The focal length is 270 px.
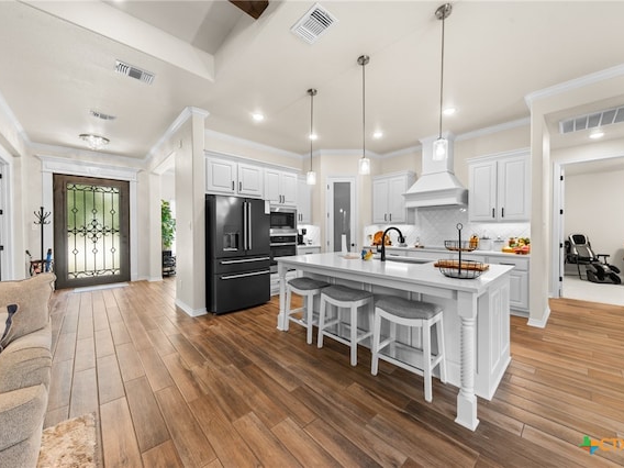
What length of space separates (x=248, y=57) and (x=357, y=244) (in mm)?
3922

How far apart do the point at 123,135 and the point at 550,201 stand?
768 centimetres

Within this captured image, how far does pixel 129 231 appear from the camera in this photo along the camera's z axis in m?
6.46

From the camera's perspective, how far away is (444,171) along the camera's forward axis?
4.60 meters

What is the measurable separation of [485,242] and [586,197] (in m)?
4.70

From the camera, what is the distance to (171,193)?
8.53 metres

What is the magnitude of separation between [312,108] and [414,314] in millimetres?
3144

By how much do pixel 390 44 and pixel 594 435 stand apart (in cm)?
327

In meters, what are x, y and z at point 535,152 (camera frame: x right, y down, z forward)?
(2.81, -1.03, 3.26)

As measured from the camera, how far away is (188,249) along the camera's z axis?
4063mm

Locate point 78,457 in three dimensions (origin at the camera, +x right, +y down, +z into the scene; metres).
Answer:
(-1.29, 1.24, 1.53)

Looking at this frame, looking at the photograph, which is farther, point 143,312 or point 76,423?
point 143,312

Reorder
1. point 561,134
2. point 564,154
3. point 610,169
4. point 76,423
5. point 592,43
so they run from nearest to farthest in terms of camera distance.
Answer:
1. point 76,423
2. point 592,43
3. point 561,134
4. point 564,154
5. point 610,169

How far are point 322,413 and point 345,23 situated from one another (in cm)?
300

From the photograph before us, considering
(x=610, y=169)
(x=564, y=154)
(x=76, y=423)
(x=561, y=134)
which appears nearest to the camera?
(x=76, y=423)

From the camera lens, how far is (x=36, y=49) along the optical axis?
8.63 ft

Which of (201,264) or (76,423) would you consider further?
(201,264)

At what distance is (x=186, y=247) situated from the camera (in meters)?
4.14

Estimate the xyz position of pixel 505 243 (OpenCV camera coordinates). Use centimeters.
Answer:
(324, 15, 434)

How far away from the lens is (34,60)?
281cm

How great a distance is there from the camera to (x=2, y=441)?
1.17m

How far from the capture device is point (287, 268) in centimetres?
366

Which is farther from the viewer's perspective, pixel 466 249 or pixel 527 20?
pixel 466 249
